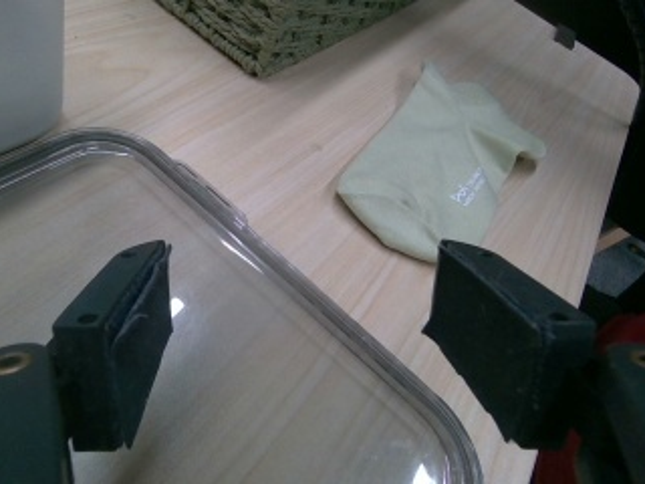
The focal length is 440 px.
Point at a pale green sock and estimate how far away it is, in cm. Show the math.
Location: (422, 182)
Endpoints: (383, 127), (493, 212)
Span in the image = sqrt((493 - 383)**2 + (212 - 127)**2) = 139 px
True span ~ 7.6 cm
Depth = focal length * true span / span in the image = 440 * 7.6 / 139 = 24.1 cm
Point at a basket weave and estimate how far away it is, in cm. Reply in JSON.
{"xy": [271, 33], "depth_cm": 21.9}
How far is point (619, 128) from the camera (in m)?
0.354
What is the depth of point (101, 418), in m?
0.068
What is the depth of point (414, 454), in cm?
14.6
